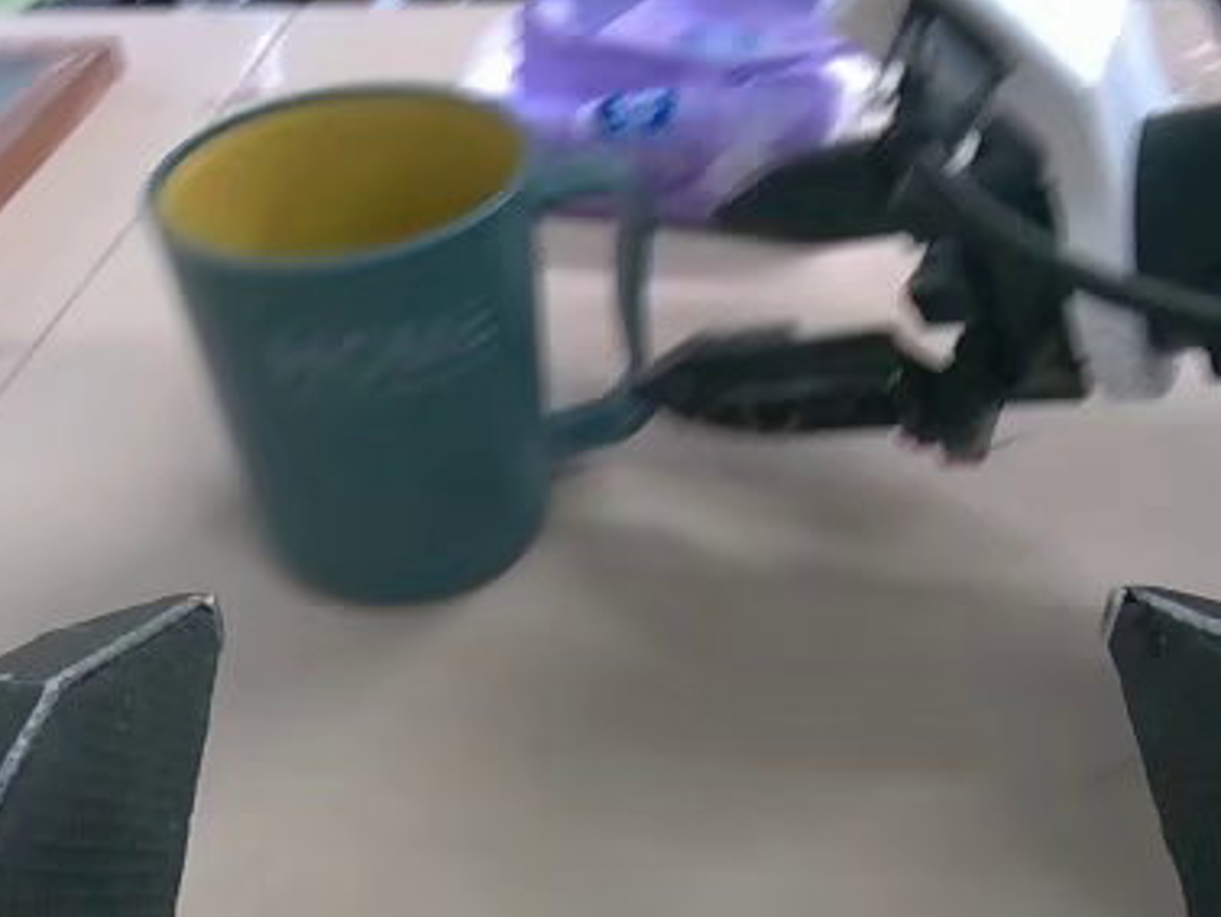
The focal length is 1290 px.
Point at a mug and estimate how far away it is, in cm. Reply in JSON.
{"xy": [432, 426], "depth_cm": 28.3}
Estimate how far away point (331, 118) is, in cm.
30.5
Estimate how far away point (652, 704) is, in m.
0.292
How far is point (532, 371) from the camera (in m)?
0.300
